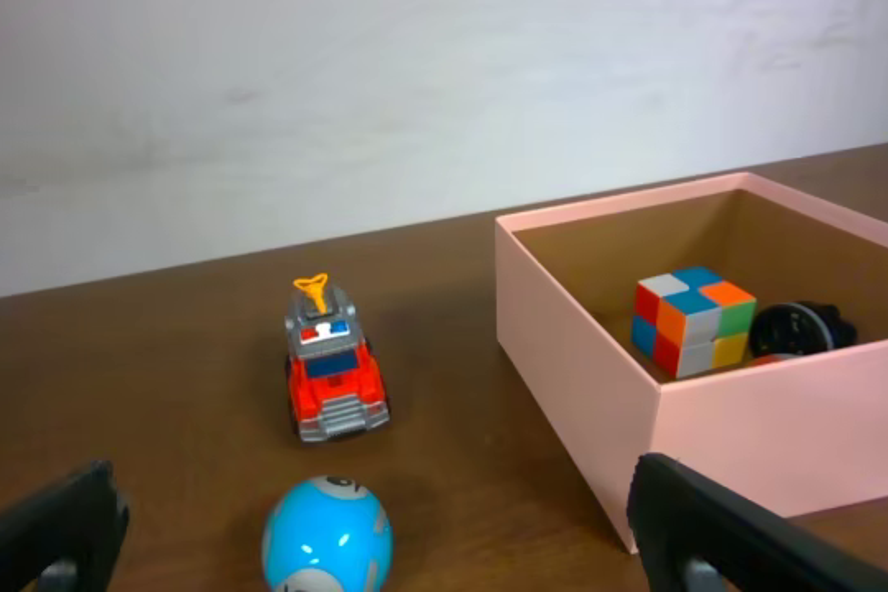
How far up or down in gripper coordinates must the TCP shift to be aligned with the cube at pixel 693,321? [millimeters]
For the arm to point straight at the cube at pixel 693,321, its up/down shift in the gripper frame is 86 millimeters down.
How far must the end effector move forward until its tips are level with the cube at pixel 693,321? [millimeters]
Close to 220 millimeters.
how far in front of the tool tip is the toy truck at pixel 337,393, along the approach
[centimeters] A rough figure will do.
Around 20 centimeters to go.
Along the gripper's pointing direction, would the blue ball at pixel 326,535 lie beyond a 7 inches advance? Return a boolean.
False
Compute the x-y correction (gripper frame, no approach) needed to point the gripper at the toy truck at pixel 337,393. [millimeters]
The alignment correction needed for the toy truck at pixel 337,393 in the end effector's frame is 26 millimeters to the left and 126 millimeters down.
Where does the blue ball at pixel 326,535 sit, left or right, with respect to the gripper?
Left for the blue ball at pixel 326,535.
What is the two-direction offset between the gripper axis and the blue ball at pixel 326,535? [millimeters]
Go 22 millimeters to the left and 119 millimeters down.
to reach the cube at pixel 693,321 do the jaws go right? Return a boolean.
True
